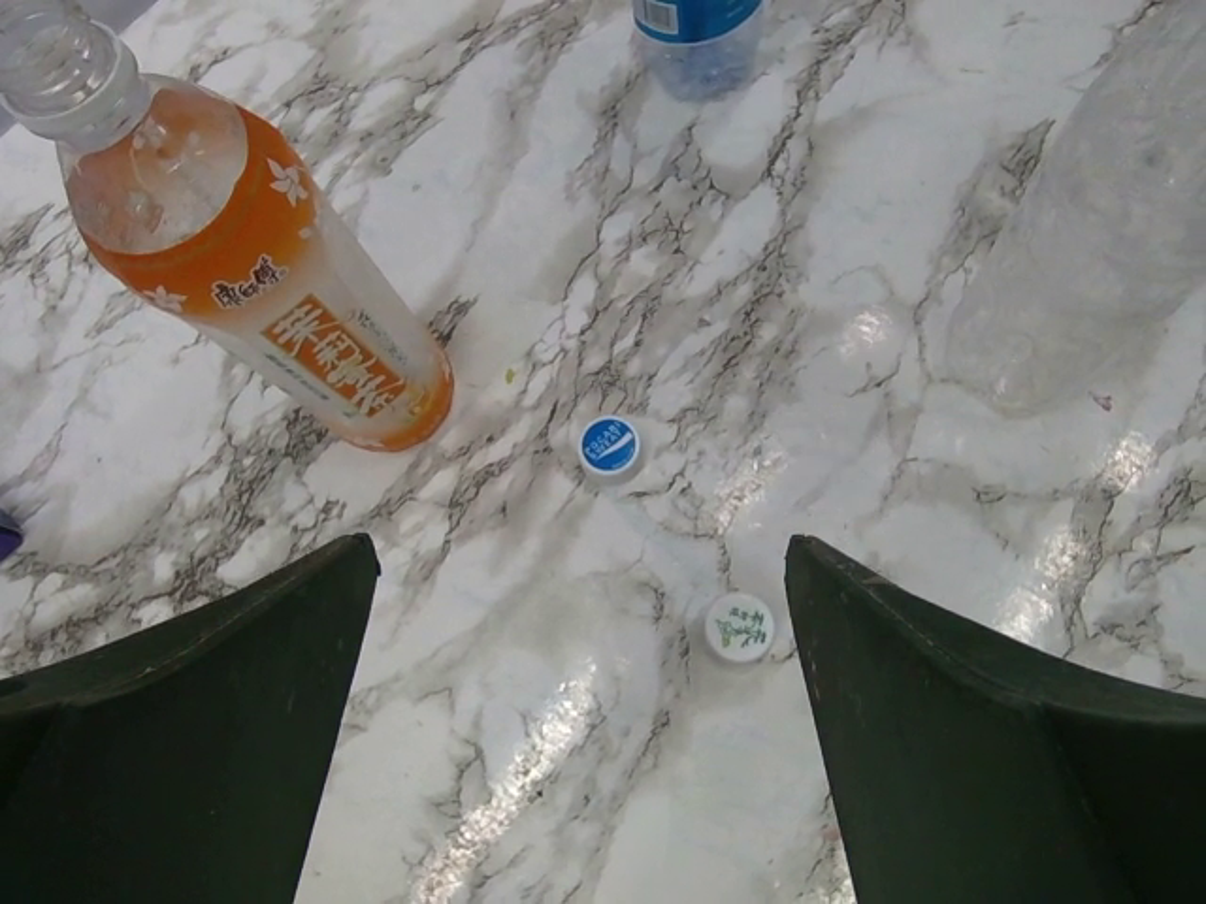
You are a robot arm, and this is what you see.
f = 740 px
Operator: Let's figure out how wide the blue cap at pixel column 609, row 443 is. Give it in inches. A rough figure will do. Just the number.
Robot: 1
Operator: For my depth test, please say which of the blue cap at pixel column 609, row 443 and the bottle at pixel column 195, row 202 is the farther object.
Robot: blue cap
